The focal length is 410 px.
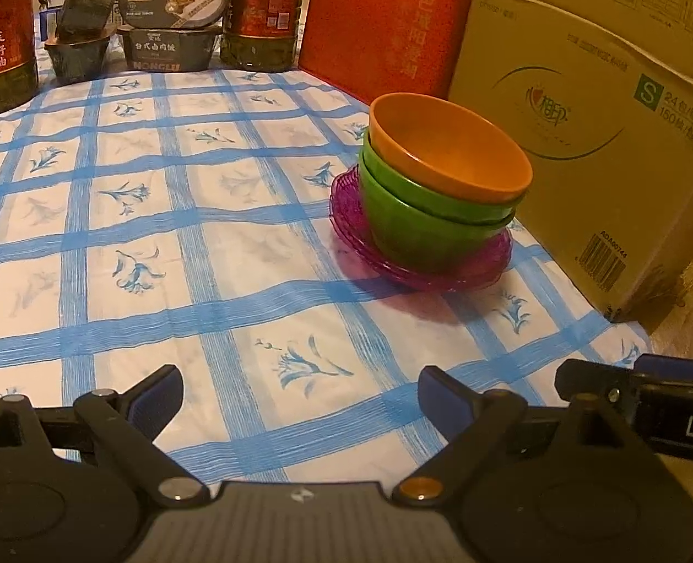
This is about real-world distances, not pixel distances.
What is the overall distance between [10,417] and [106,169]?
43.2 centimetres

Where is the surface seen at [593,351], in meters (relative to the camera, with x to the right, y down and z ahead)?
(0.263, 0.074, 0.374)

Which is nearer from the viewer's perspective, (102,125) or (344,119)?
(102,125)

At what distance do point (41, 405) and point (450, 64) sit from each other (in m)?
0.663

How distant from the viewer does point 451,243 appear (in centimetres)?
32.4

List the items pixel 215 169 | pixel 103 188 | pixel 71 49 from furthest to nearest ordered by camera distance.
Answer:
pixel 71 49, pixel 215 169, pixel 103 188

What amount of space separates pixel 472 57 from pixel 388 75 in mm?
157

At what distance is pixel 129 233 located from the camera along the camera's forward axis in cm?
35.0

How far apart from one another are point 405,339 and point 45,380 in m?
0.284

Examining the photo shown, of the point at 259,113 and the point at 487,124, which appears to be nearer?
the point at 487,124

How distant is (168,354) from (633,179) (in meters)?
0.468

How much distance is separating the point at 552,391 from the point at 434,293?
0.479 ft

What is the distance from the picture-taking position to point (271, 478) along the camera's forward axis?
235 mm

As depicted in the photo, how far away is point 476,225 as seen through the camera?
0.310 metres

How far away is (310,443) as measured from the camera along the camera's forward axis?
0.847ft

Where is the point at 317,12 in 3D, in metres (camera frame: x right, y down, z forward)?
(-0.043, -0.514, 0.664)

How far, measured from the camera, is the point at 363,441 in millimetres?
268

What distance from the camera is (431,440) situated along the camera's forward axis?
27.7 centimetres

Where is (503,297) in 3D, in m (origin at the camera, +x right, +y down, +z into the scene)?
(0.163, 0.017, 0.404)

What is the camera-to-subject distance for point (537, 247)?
1.588 ft

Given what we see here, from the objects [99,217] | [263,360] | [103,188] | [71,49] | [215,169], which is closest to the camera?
[263,360]

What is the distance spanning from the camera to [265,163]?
477 mm

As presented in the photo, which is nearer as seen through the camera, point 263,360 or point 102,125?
point 263,360
